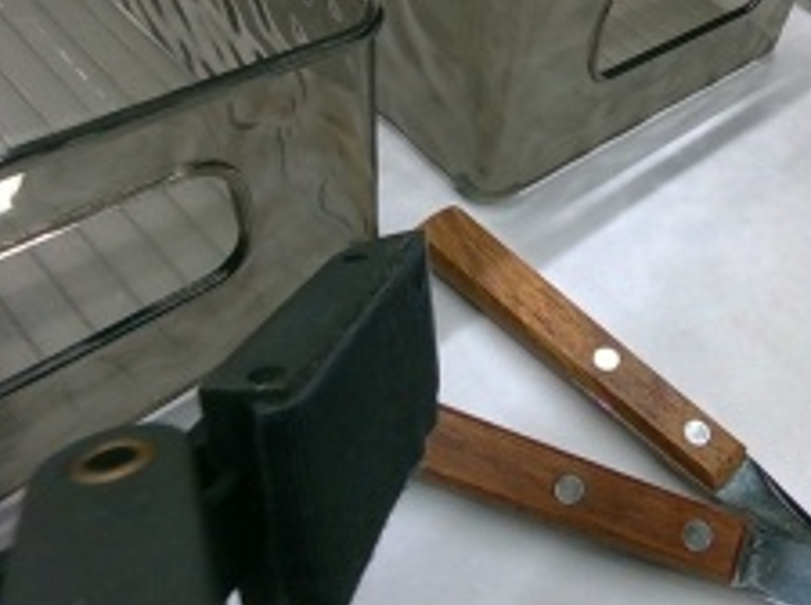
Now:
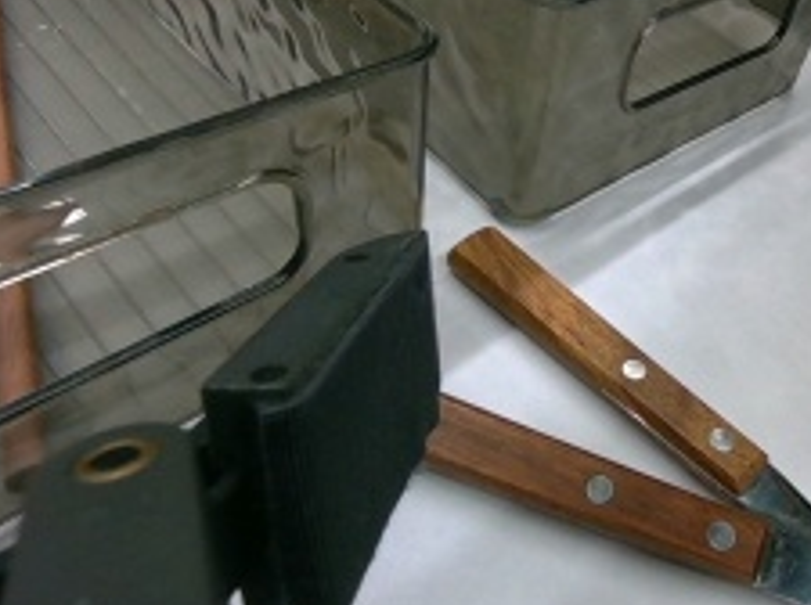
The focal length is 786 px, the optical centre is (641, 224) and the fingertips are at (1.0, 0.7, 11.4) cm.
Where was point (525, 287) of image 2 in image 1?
[491, 272]
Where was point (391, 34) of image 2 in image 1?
[334, 6]
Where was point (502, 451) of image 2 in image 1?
[465, 451]
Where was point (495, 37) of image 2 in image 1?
[452, 3]
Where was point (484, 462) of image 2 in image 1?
[446, 462]
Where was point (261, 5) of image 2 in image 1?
out of view
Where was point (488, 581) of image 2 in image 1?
[451, 583]
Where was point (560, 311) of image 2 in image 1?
[528, 297]
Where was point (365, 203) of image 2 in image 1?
[318, 187]
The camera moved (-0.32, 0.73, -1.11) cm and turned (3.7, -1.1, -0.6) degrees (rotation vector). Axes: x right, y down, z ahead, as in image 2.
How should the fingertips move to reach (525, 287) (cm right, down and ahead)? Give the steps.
Match in image 1: (491, 272)
Lens distortion: small
Without the rotation = (491, 272) rotated by (-3.7, 1.1, 0.6) degrees = (505, 321)
Disparity in y = 321 − 287 = 34 px
Pixels from centre = 321 − 224 = 97 px
Depth = (focal length × move down − pixels from centre × move ahead) ÷ disparity = (786 × 0.73 − 97 × (-1.11)) ÷ 34 = (573.78 − (-107.67)) ÷ 34 = 681.45 ÷ 34 = 20.0 cm
Right of the camera = (x − centre x) × depth ÷ focal length = (525 − 641) × 20.0 ÷ 786 = -3.0 cm
Down from the camera = (y − centre y) × depth ÷ focal length = (287 − 224) × 20.0 ÷ 786 = 1.6 cm
From the fingertips = (right, down, depth) − fingertips = (-3.0, 1.6, 20.0) − (1.0, 0.7, 11.4) = (-4.0, 0.9, 8.6) cm
Would the fingertips close on that exact spot? no
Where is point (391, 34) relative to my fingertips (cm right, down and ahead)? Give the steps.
Match in image 1: (334, 6)
Lens distortion: small
Without the rotation = (334, 6) rotated by (-3.7, 1.1, 0.6) degrees = (358, 58)
Disparity in x = 358 − 391 = -33 px
Pixels from centre = 358 − 641 = -283 px
Depth = (focal length × move right − pixels from centre × move ahead) ÷ disparity = (786 × (-0.32) − (-283) × (-1.11)) ÷ (-33) = (-251.52 − 314.13) ÷ (-33) = -565.65 ÷ (-33) = 17.1 cm
Right of the camera = (x − centre x) × depth ÷ focal length = (391 − 641) × 17.1 ÷ 786 = -5.4 cm
Down from the camera = (y − centre y) × depth ÷ focal length = (34 − 224) × 17.1 ÷ 786 = -4.1 cm
From the fingertips = (right, down, depth) − fingertips = (-5.4, -4.1, 17.1) − (1.0, 0.7, 11.4) = (-6.4, -4.8, 5.7) cm
Would the fingertips close on that exact spot? no
